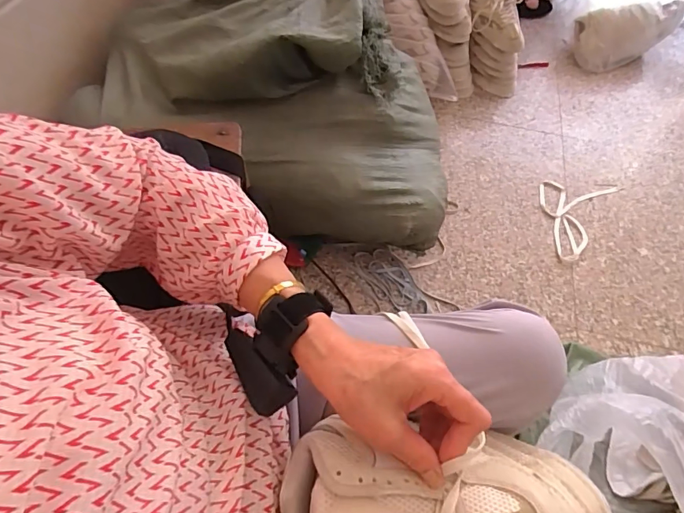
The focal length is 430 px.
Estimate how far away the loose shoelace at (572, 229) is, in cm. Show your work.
Opposite edges: (561, 185), (561, 263)
Physical size ≈ 20.5 cm
Size in the image = 263 - 185 = 78 px
Depth = focal length × physical size / size in the image = 430 × 20.5 / 78 = 113.0 cm
